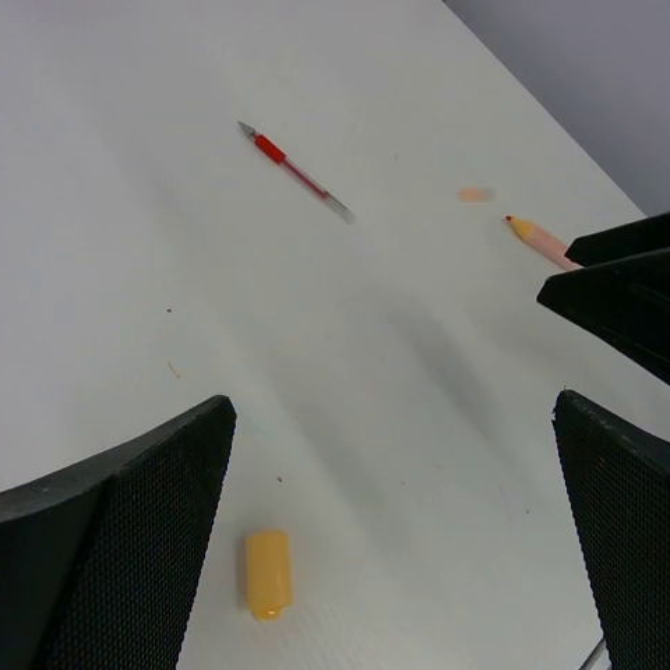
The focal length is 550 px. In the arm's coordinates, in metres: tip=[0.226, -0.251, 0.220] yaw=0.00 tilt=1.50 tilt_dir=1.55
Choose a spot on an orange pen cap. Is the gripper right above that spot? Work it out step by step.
Orange pen cap: at (265, 572)
Going straight down, the gripper lands at: (265, 564)
Error right in the picture ~ 0.001 m
Error up in the picture ~ -0.004 m
Picture right, in the arm's axes = (cos(yaw), sin(yaw)) = (cos(0.00), sin(0.00)) = (1.000, 0.000)
Picture up, in the arm's axes = (-sin(yaw), cos(yaw)) = (0.000, 1.000)
Move = error right * picture right + error up * picture up = 0.001 * (1.000, 0.000) + (-0.004) * (0.000, 1.000) = (0.001, -0.004) m
Target = tip + move = (0.226, -0.251) + (0.001, -0.004) = (0.227, -0.255) m
Length of the move = sqrt(0.001**2 + (-0.004)**2) = 0.004 m
Lined up (within 0.02 m)? 0.004 < 0.02, so yes
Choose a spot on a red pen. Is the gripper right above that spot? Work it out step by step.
Red pen: at (298, 168)
Going straight down, the gripper lands at: (265, 564)
Error right in the picture ~ -0.017 m (measured in the arm's xy plane; from this camera angle, the point appears right of the landing spot)
Error up in the picture ~ 0.329 m
Picture right, in the arm's axes = (cos(yaw), sin(yaw)) = (cos(0.00), sin(0.00)) = (1.000, 0.000)
Picture up, in the arm's axes = (-sin(yaw), cos(yaw)) = (0.000, 1.000)
Move = error right * picture right + error up * picture up = -0.017 * (1.000, 0.000) + 0.329 * (0.000, 1.000) = (-0.017, 0.329) m
Target = tip + move = (0.226, -0.251) + (-0.017, 0.329) = (0.209, 0.078) m
Length of the move = sqrt((-0.017)**2 + 0.329**2) = 0.329 m
Lined up (within 0.02 m)? 0.329 >= 0.02, so no
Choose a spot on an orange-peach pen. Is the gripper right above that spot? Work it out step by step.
Orange-peach pen: at (539, 239)
Going straight down, the gripper lands at: (265, 564)
Error right in the picture ~ 0.229 m
Error up in the picture ~ 0.329 m
Picture right, in the arm's axes = (cos(yaw), sin(yaw)) = (cos(0.00), sin(0.00)) = (1.000, 0.000)
Picture up, in the arm's axes = (-sin(yaw), cos(yaw)) = (0.000, 1.000)
Move = error right * picture right + error up * picture up = 0.229 * (1.000, 0.000) + 0.329 * (0.000, 1.000) = (0.229, 0.329) m
Target = tip + move = (0.226, -0.251) + (0.229, 0.329) = (0.455, 0.078) m
Length of the move = sqrt(0.229**2 + 0.329**2) = 0.401 m
Lined up (within 0.02 m)? 0.401 >= 0.02, so no
